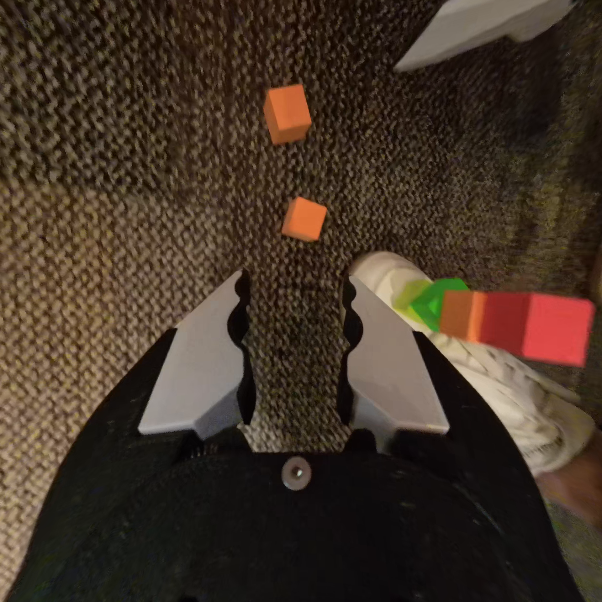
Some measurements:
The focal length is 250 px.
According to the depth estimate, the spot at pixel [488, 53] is 24.8 cm from the camera.
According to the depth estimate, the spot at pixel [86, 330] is 18.4 cm from the camera.
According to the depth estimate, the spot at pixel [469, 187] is 26.6 cm from the camera.
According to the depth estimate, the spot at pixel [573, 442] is 17.6 cm from the camera.
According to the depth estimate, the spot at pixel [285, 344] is 23.2 cm from the camera.
